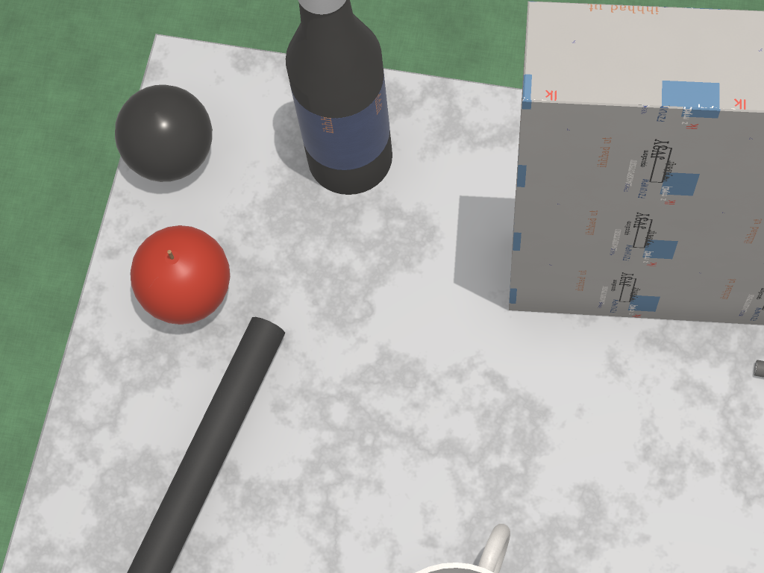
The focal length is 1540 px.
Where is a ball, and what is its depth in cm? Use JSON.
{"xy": [163, 133], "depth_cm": 102.5}
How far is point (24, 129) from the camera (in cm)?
203.5
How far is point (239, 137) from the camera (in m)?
1.091
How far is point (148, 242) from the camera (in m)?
1.008
